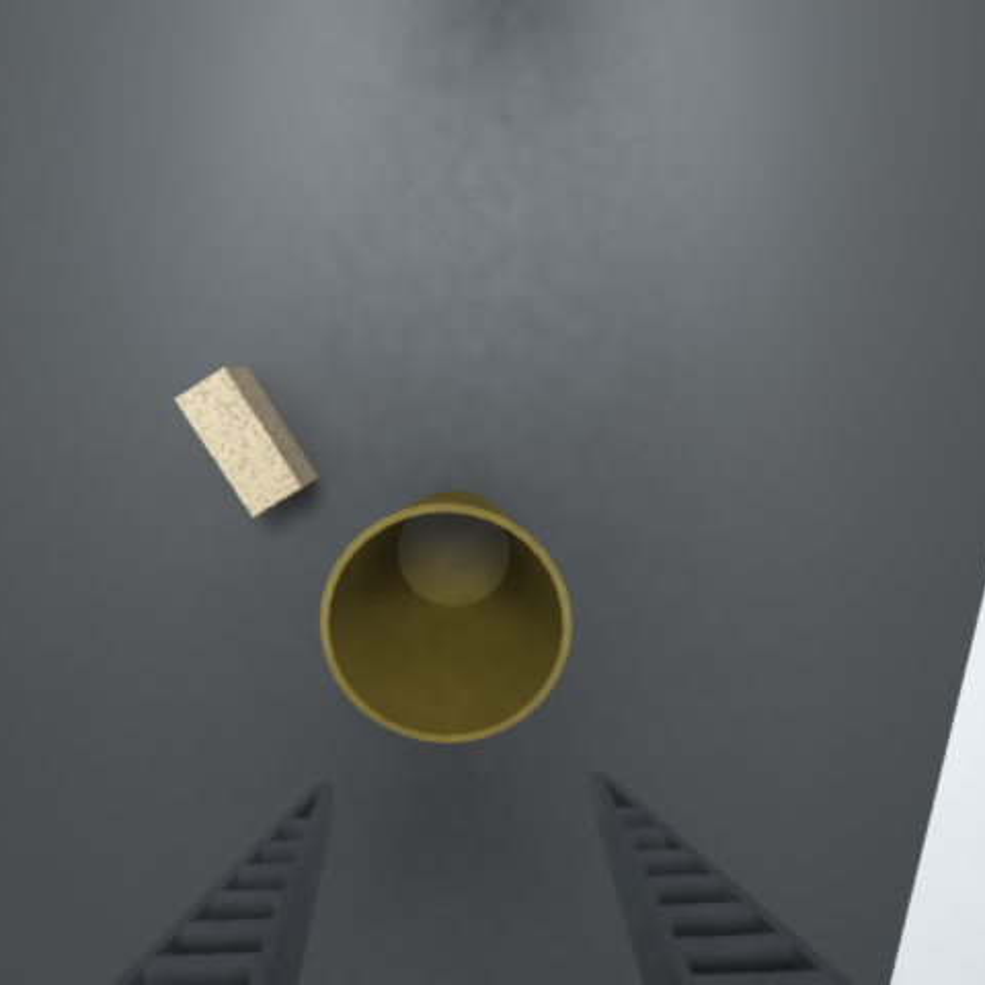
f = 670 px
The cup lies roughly 18.1 centimeters from the fingertips.
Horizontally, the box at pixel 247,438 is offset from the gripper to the left.
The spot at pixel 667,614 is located 22.6 centimeters from the end effector's fingertips.
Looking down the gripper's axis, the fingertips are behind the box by 16.9 centimeters.
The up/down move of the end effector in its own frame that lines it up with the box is 6.3 centimeters up.
